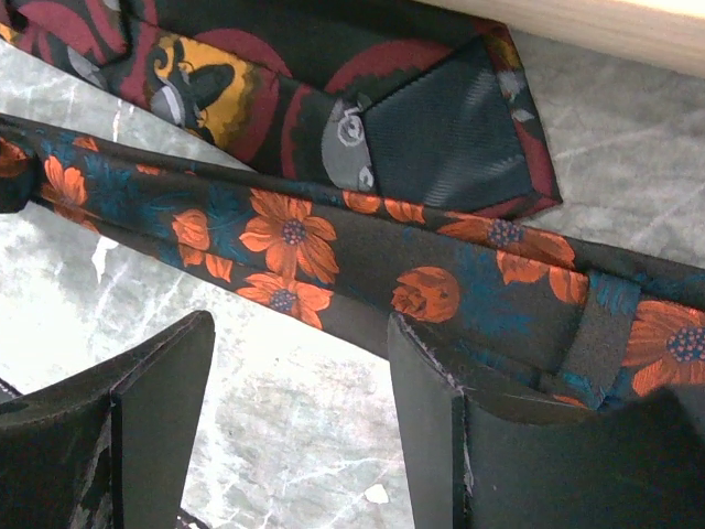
Which is nearer to the camera, would you say: the point at <527, 23> or the point at <270, 353>? Answer: the point at <527, 23>
In three-dimensional space, how far apart are the point at <518, 302> and the point at <215, 293>? Answer: approximately 13.1 centimetres
The point at <624, 175> or the point at <215, 293>, which one's closer? Answer: the point at <624, 175>
